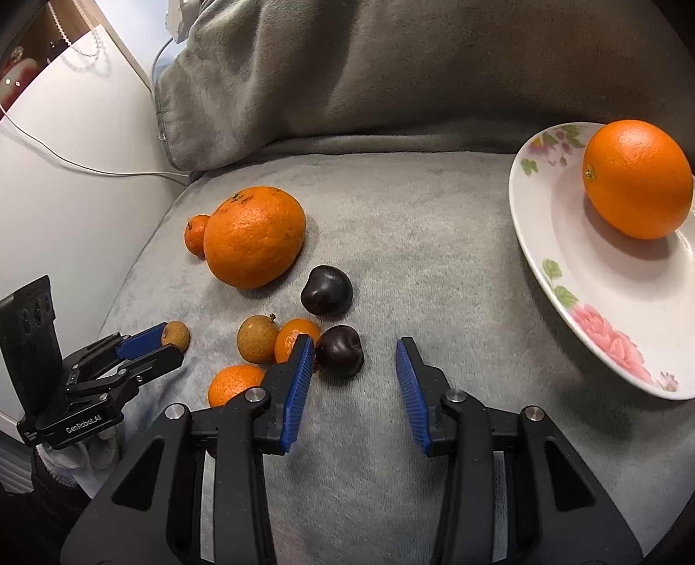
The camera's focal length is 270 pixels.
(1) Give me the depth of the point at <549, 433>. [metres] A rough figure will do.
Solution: 0.05
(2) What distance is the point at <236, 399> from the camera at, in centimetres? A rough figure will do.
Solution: 7
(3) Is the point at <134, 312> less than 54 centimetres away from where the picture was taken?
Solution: yep
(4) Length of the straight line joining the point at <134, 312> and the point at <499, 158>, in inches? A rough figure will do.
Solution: 16
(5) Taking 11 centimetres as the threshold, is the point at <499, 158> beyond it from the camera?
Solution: yep
